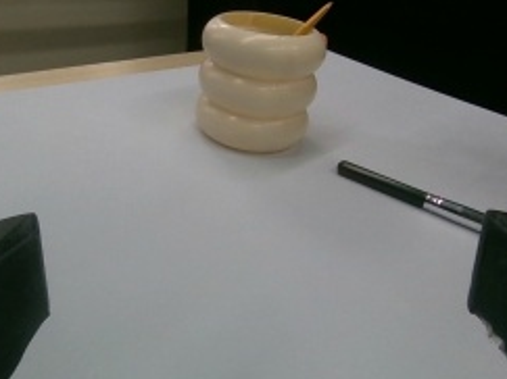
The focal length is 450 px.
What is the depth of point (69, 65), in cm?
165.4
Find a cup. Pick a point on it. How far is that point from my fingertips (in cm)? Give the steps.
Where the fingertips would meet: pixel (251, 230), depth ~ 11.4 cm
Cup: pixel (263, 61), depth ~ 34.2 cm
Ahead = object depth - fingertip depth = 34.2 - 11.4 = 22.8 cm
Right of the fingertips ~ 2.9 cm
Down from the fingertips ~ -11.3 cm
Distance = sqrt(ahead**2 + right**2 + down**2) = sqrt(22.8**2 + 2.9**2 + (-11.3)**2) = 25.6 cm
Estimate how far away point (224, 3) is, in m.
1.480
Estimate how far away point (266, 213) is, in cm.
31.6
